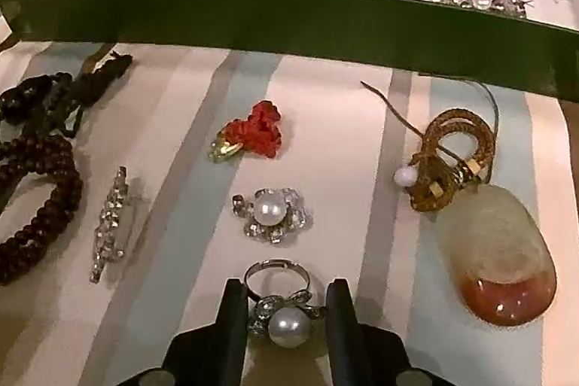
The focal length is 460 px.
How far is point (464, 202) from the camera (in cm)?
13.8
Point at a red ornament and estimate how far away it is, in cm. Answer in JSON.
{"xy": [256, 134], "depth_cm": 16.3}
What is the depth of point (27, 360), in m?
0.125
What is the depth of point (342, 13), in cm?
17.4
